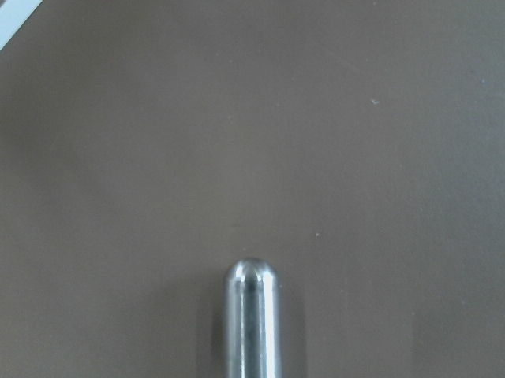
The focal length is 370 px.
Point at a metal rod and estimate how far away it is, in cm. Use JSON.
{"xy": [253, 314], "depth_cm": 15.2}
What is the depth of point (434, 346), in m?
0.162
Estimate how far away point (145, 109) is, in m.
0.176
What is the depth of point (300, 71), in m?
0.175
